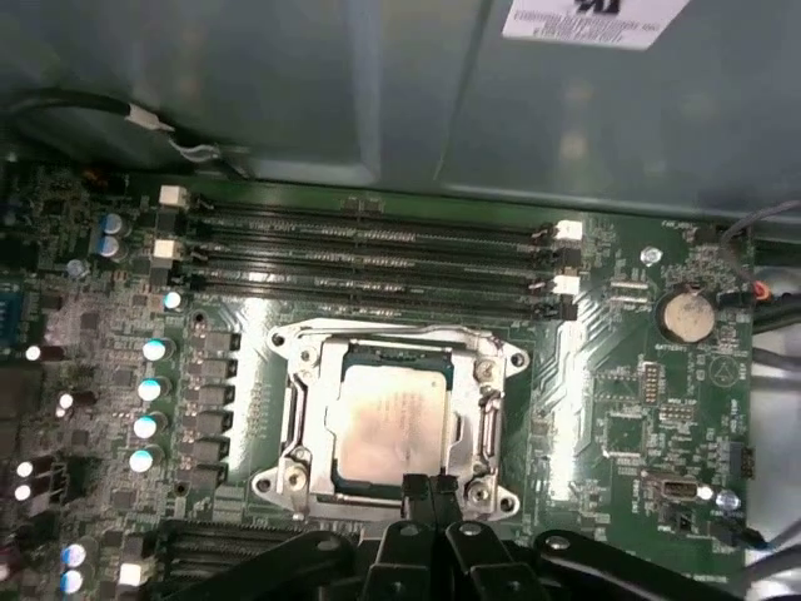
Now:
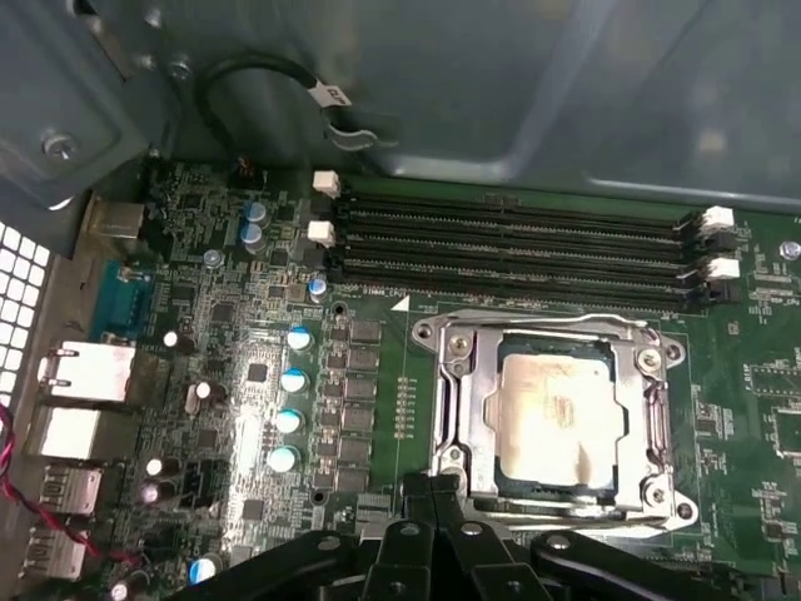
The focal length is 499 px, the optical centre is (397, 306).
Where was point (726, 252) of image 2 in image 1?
[570, 268]
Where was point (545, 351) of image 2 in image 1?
[389, 360]
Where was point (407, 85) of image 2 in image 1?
[226, 112]
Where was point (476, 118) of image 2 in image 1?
[310, 137]
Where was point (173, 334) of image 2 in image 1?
[36, 348]
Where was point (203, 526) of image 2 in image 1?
[80, 513]
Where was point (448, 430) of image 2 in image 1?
[294, 433]
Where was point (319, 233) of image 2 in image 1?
[164, 253]
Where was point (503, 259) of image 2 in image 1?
[358, 269]
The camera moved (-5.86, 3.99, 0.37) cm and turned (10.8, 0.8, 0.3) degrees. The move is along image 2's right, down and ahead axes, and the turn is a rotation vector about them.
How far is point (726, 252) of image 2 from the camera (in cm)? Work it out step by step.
In image 1: (570, 268)
Lens distortion: small
Without the rotation = (570, 268) rotated by (-10.8, -0.8, -0.3) degrees = (563, 361)
Parallax in x = 563 − 726 = -163 px
Pixels from centre = 563 − 397 = 166 px
Depth = (focal length × move right − pixels from centre × move ahead) ÷ parallax = (499 × (-5.86) − 166 × 0.37) ÷ (-163) = (-2924.14 − 61.42) ÷ (-163) = -2985.56 ÷ (-163) = 18.3 cm
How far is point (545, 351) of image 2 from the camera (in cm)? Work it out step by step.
In image 1: (389, 360)
Lens distortion: small
Without the rotation = (389, 360) rotated by (-10.8, -0.8, -0.3) degrees = (382, 458)
Parallax in x = 382 − 545 = -163 px
Pixels from centre = 382 − 397 = -15 px
Depth = (focal length × move right − pixels from centre × move ahead) ÷ parallax = (499 × (-5.86) − (-15) × 0.37) ÷ (-163) = (-2924.14 − (-5.55)) ÷ (-163) = -2918.59 ÷ (-163) = 17.9 cm
